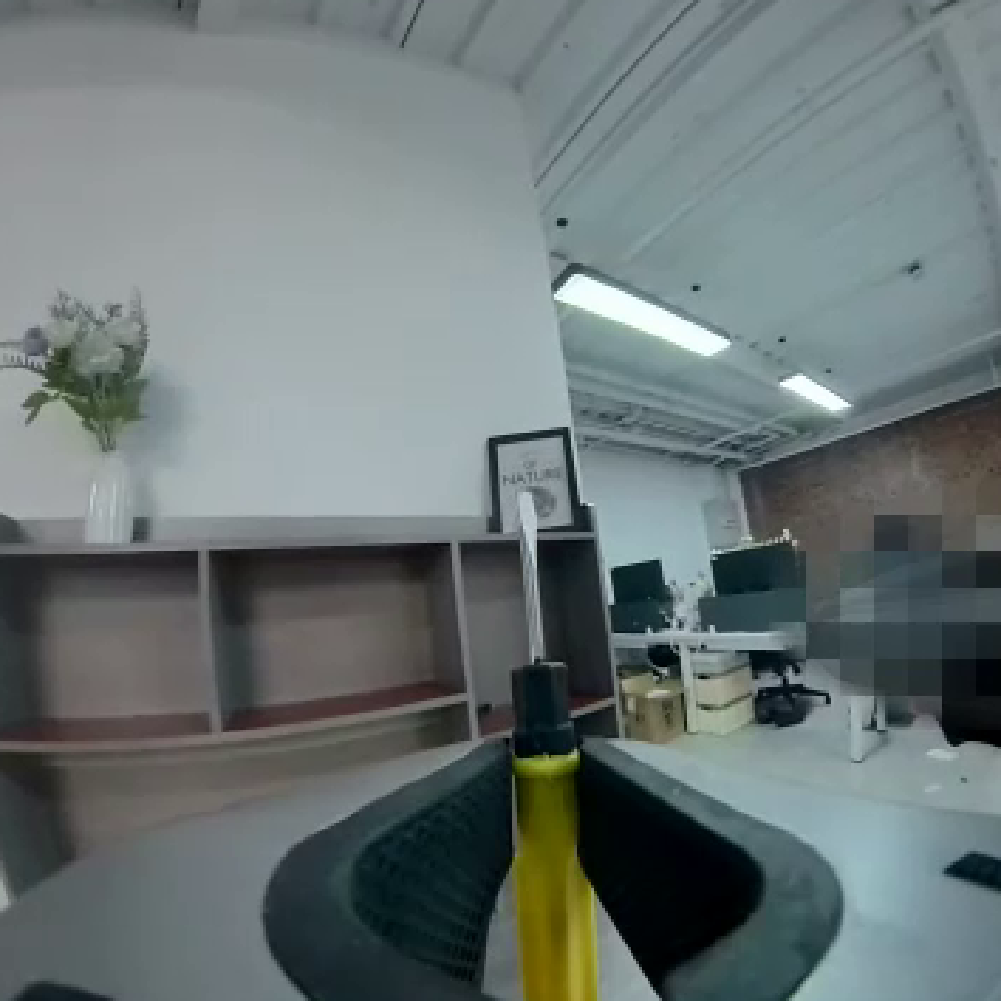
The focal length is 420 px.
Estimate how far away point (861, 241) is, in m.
1.872
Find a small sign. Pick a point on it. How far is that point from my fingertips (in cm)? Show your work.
Where the fingertips would meet: at (564, 727), depth ≈ 11.0 cm
Small sign: at (530, 462), depth ≈ 77.4 cm
Ahead = object depth - fingertip depth = 77.4 - 11.0 = 66.4 cm
Right of the fingertips ≈ -1.7 cm
Down from the fingertips ≈ -18.0 cm
Distance = √(ahead² + right² + down²) = √(66.4² + (-1.7)² + (-18.0)²) = 68.8 cm
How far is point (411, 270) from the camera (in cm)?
76.7
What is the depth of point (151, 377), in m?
0.496
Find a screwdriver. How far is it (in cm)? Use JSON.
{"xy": [555, 909], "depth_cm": 9.3}
